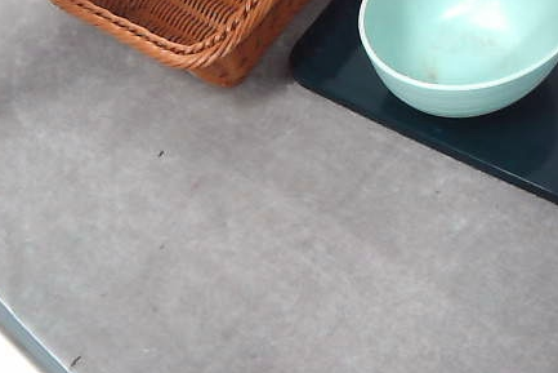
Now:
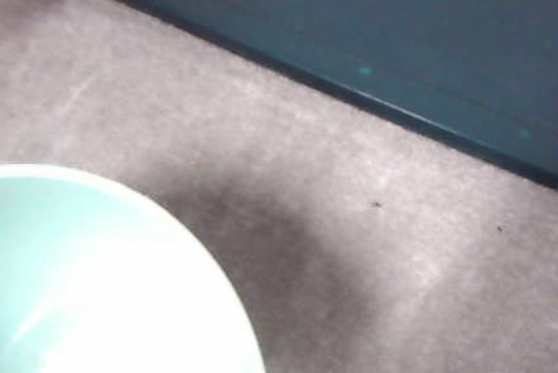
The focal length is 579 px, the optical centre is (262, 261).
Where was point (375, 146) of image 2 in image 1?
[438, 164]
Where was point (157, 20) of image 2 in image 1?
[335, 102]
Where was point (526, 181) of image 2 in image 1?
[511, 184]
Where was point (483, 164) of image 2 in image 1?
[491, 175]
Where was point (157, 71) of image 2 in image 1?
[332, 125]
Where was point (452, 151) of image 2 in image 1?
[476, 169]
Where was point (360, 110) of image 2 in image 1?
[432, 148]
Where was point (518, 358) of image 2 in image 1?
[498, 260]
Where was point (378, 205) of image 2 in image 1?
[437, 191]
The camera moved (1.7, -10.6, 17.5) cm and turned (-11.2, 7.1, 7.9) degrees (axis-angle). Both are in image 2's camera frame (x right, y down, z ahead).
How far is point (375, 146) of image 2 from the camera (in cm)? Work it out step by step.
Same point in image 1: (438, 164)
Lens distortion: small
Corrected for the turn = (438, 164) rotated by (11.2, -7.1, -7.9) degrees = (347, 27)
Disparity in y = 27 − 146 = -119 px
Pixels from centre = 27 − 261 = -234 px
Depth = (focal length × move down − pixels from centre × move ahead) / disparity = (579 × (-10.6) − (-234) × 17.5) / (-119) = (-6137.4 − (-4095)) / (-119) = -2042.4 / (-119) = 17.2 cm
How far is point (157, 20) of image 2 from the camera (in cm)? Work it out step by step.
Same point in image 1: (335, 102)
Lens distortion: small
Corrected for the turn = (335, 102) rotated by (11.2, -7.1, -7.9) degrees = (233, -31)
Disparity in x = 233 − 157 = 76 px
Pixels from centre = 233 − 262 = -29 px
Depth = (focal length × move right − pixels from centre × move ahead) / disparity = (579 × 1.7 − (-29) × 17.5) / 76 = (984.3 − (-507.5)) / 76 = 1491.8 / 76 = 19.6 cm
